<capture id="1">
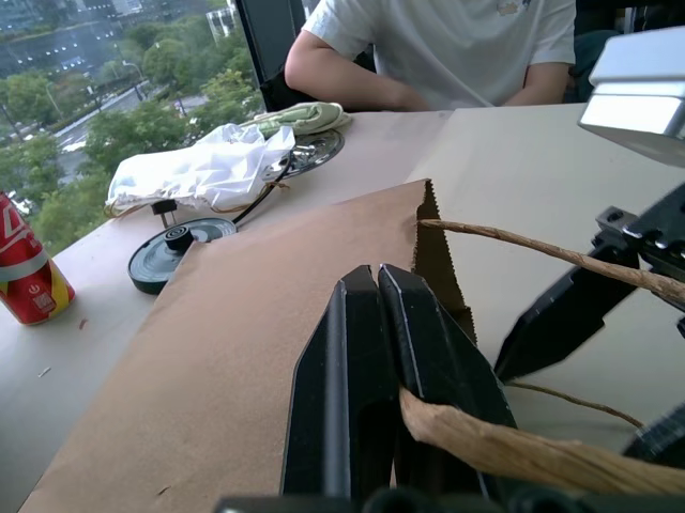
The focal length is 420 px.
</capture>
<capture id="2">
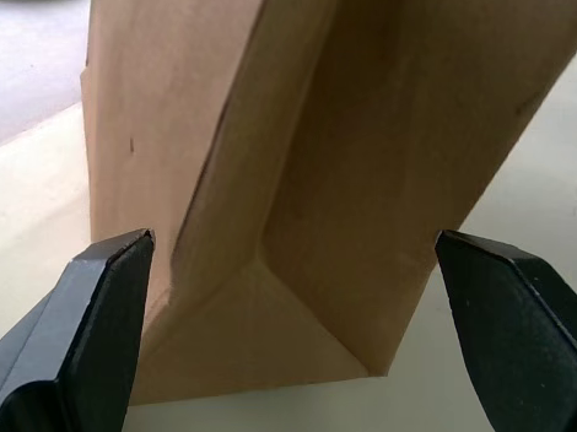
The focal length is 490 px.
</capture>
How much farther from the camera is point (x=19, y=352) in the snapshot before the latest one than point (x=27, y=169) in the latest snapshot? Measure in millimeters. 185 mm
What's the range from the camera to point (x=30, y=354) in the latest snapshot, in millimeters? 60 mm
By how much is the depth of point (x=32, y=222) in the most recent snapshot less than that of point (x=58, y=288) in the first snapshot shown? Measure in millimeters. 250 mm
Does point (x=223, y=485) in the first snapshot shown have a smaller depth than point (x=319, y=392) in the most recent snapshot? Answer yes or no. yes
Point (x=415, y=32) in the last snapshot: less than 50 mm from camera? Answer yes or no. no
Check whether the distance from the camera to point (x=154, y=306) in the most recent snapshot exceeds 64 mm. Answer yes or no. yes
